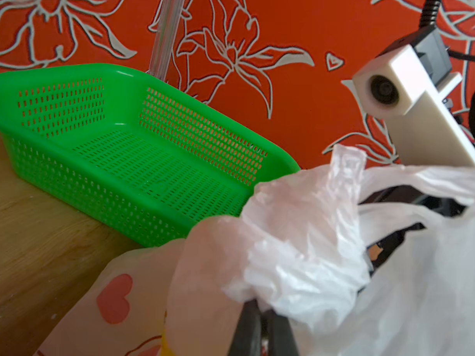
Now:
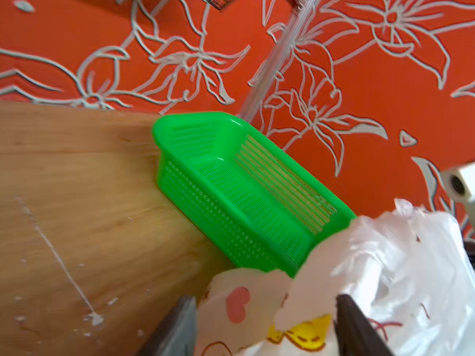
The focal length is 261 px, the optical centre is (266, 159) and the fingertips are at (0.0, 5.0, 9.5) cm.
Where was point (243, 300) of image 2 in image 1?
[123, 291]
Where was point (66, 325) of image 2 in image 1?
out of view
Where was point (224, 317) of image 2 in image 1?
[97, 322]
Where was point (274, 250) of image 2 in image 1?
[180, 222]
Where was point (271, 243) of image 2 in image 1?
[175, 216]
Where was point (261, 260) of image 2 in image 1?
[172, 236]
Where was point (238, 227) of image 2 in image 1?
[134, 206]
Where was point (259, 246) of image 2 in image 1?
[165, 221]
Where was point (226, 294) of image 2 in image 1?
[98, 291]
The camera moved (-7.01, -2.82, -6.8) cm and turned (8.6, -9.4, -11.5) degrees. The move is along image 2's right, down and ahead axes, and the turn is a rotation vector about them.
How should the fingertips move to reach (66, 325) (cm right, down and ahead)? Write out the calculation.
Same point in image 1: out of view, so can't triangulate
Depth: about 23.7 cm
Right of the camera: about -18.3 cm
Down from the camera: about 14.2 cm
Offset = (right, down, depth) - fingertips = (-18.3, 14.2, 23.7) - (0.0, 5.0, 9.5) = (-18.3, 9.2, 14.2) cm
Would the fingertips close on that exact spot? no
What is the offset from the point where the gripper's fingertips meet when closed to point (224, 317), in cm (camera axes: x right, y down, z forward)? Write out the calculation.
Same point in image 1: (97, 322)
Lens distortion: small
Corrected for the turn = (97, 322) rotated by (-8.6, 9.4, 11.5) degrees = (108, 327)
Shift in x = 108 - 224 = -116 px
Pixels from centre = 108 - 266 = -158 px
Depth = (focal length * move right - pixels from centre * move ahead) / shift = (261 * (-7.01) - (-158) * (-6.8)) / (-116) = (-1829.61 - 1074.4) / (-116) = -2904.01 / (-116) = 25.0 cm
Right of the camera: about -4.1 cm
Down from the camera: about 14.2 cm
Offset = (right, down, depth) - fingertips = (-4.1, 14.2, 25.0) - (0.0, 5.0, 9.5) = (-4.1, 9.2, 15.5) cm
Would the fingertips close on that exact spot? no
